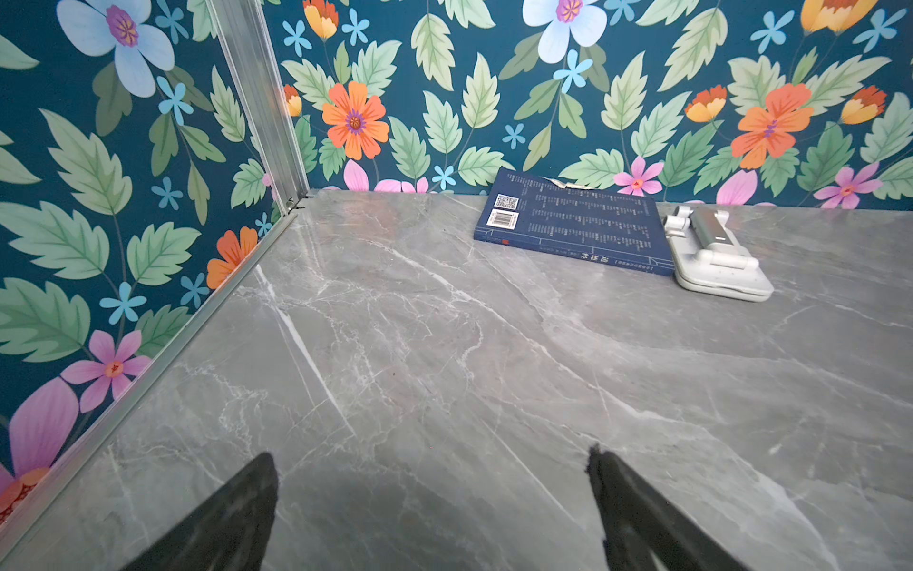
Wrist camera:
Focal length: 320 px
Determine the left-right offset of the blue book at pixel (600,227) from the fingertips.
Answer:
For the blue book at pixel (600,227): 0.174 m right.
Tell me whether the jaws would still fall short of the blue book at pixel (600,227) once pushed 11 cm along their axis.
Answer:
yep
